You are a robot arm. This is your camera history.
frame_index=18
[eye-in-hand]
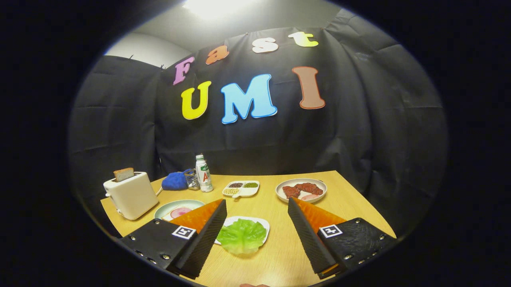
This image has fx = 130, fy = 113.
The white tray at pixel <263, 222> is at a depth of 12.4 in.
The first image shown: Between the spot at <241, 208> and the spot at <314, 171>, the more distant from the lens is the spot at <314, 171>.
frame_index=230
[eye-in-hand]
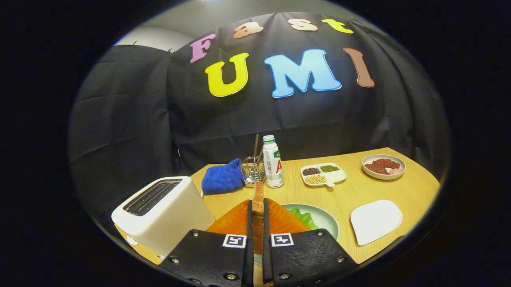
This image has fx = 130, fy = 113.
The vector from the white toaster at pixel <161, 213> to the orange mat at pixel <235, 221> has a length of 4.8 in.
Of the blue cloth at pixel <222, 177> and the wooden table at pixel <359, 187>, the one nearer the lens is the wooden table.
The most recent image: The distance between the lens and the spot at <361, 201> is 9.9 in.
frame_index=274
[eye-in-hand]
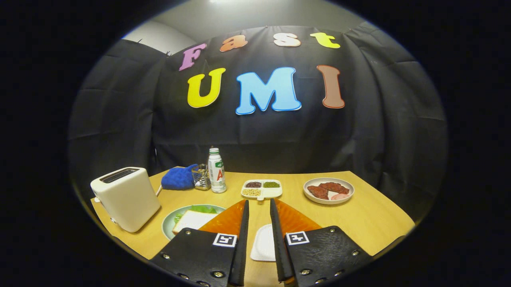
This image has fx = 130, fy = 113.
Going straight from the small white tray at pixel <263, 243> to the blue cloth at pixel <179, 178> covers 18.4 in.
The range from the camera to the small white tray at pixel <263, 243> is 8.5 in.
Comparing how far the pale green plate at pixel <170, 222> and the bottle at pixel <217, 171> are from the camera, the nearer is the pale green plate.
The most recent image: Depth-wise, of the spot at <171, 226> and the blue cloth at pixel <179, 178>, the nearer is the spot at <171, 226>.
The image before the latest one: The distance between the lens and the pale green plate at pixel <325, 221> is 8.6 in.
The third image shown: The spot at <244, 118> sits 27.3 in from the camera.
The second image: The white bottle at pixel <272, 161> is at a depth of 16.8 in.
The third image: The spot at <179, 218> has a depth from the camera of 10.6 in.
